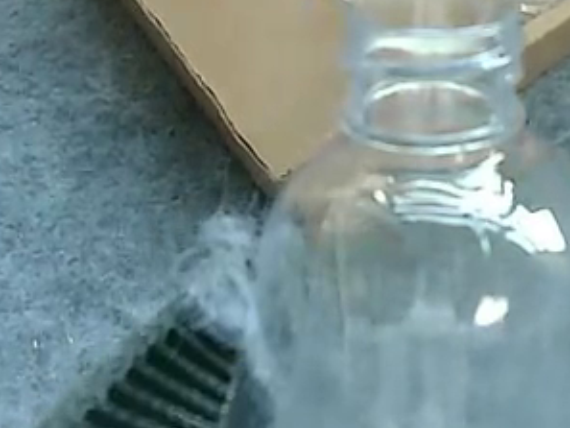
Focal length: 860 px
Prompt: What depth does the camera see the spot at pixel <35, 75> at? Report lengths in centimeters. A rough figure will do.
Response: Roughly 26 cm.

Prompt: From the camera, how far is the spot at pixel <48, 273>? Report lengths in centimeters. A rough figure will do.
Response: Roughly 24 cm.

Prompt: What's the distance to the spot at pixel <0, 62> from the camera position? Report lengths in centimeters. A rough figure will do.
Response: Roughly 26 cm.

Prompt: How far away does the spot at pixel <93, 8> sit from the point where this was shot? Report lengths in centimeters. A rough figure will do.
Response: Roughly 27 cm.

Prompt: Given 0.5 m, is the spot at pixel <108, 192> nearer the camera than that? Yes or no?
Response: Yes.

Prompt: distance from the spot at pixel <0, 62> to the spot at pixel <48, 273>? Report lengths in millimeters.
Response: Roughly 69 mm.

